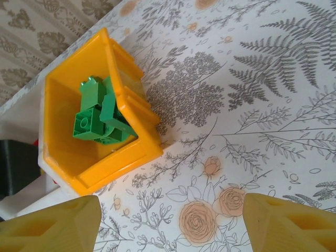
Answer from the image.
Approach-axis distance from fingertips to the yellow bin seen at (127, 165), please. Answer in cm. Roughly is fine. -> roughly 12 centimetres
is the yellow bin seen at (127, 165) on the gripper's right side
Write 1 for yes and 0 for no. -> 0
